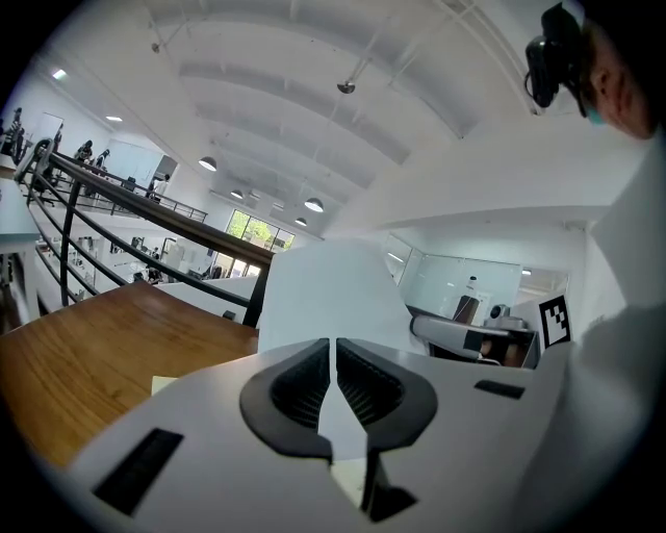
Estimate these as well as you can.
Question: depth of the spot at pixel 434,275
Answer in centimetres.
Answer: 361.6 cm

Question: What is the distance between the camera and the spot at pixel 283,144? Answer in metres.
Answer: 3.227 m

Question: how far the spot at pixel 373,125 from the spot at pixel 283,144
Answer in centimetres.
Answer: 219.9 cm

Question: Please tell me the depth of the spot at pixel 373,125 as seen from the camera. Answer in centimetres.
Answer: 227.3 cm

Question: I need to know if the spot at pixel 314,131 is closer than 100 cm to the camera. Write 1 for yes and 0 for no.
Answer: 0

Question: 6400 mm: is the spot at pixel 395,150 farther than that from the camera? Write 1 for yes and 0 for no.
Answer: 0

